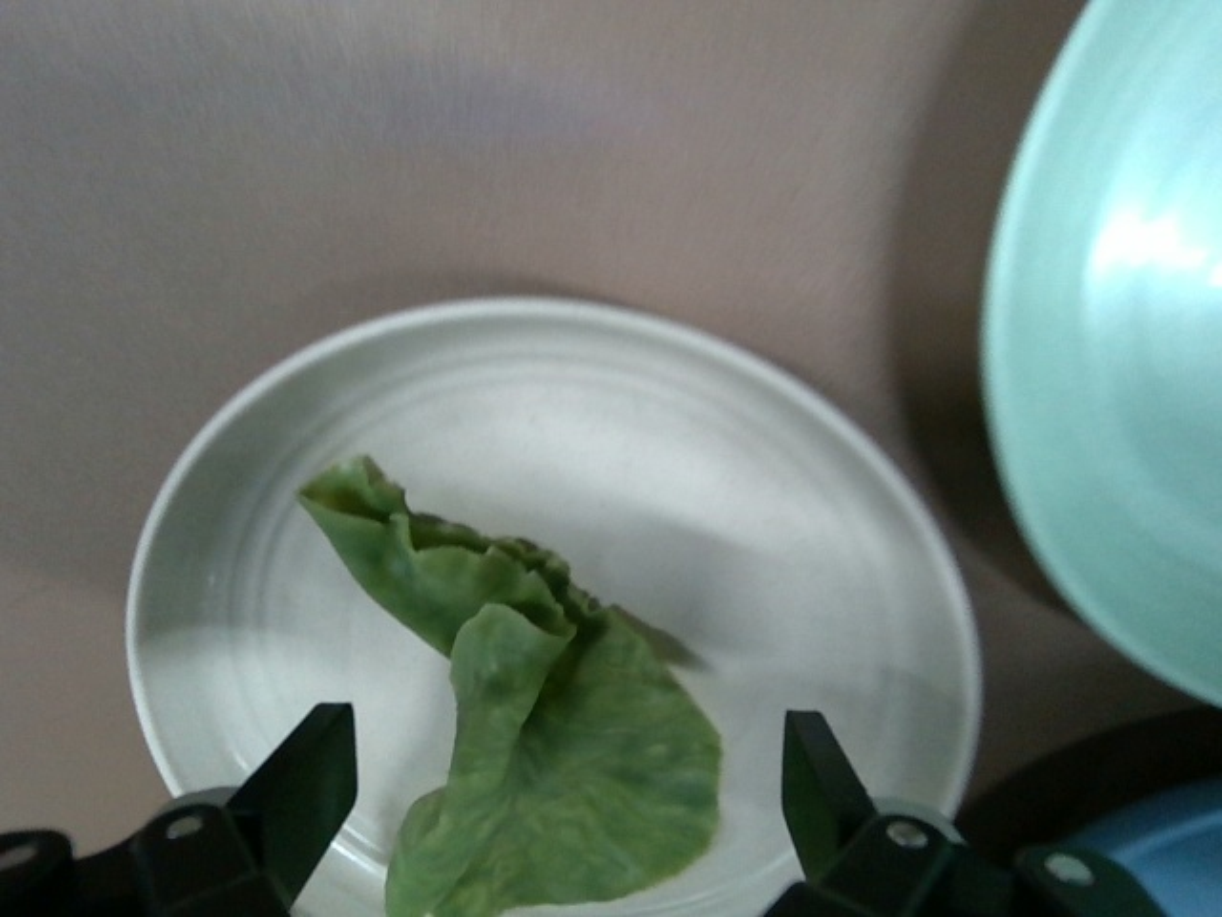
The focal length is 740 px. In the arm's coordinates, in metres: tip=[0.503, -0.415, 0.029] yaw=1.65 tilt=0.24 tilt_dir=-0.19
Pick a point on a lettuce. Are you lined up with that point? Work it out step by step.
Lettuce: at (579, 793)
Where the gripper would land: (578, 703)
Offset right in the picture ≈ -0.001 m
Offset up in the picture ≈ -0.029 m
Picture right, in the arm's axes = (cos(yaw), sin(yaw)) = (cos(1.65), sin(1.65)) = (-0.079, 0.997)
Picture up, in the arm's axes = (-sin(yaw), cos(yaw)) = (-0.997, -0.079)
Move = offset right × picture right + offset up × picture up = -0.001 × (-0.079, 0.997) + (-0.029) × (-0.997, -0.079) = (0.029, 0.001) m
New position = tip + move = (0.503, -0.415) + (0.029, 0.001) = (0.532, -0.414) m
Length of the move = √(0.029² + 0.001²) = 0.029 m
Lined up (within 0.02 m)? 0.029 ≥ 0.02, so no
